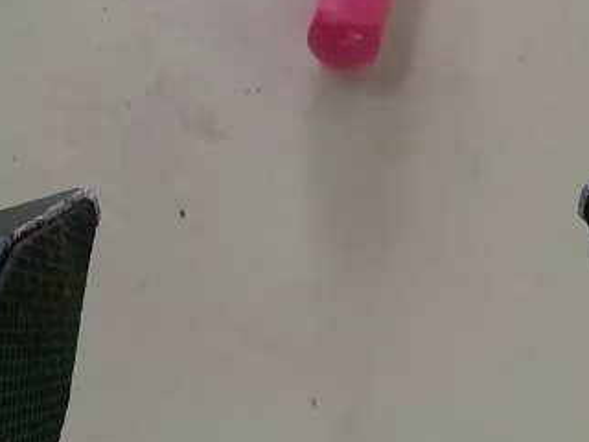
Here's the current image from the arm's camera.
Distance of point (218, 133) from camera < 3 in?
no
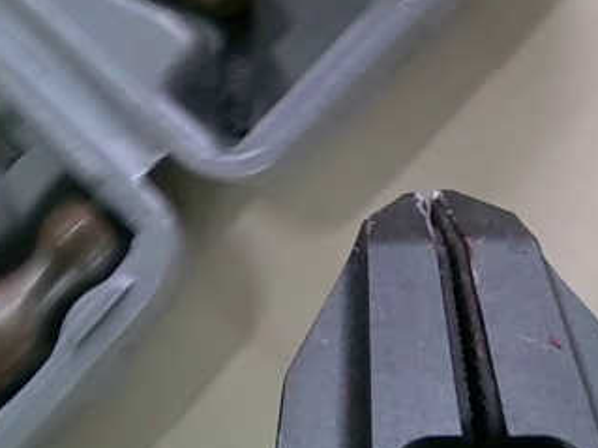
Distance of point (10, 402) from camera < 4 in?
no
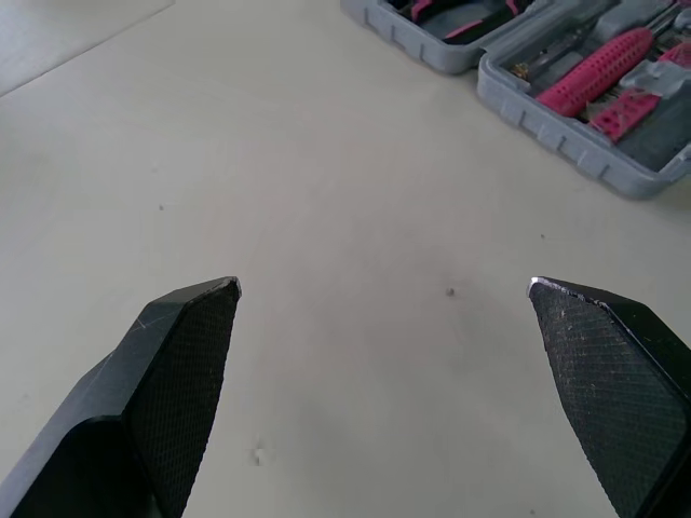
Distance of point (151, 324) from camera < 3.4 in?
yes
